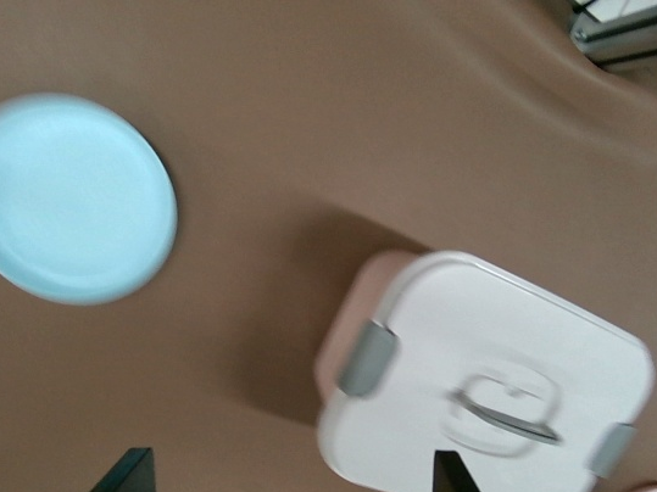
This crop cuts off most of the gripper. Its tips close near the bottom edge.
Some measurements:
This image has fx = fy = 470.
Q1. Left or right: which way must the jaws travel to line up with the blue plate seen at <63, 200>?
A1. left

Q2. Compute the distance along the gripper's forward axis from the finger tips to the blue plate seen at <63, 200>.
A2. roughly 11.6 inches

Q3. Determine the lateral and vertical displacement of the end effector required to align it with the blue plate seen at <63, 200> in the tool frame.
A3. 9.3 inches to the left, 5.1 inches up

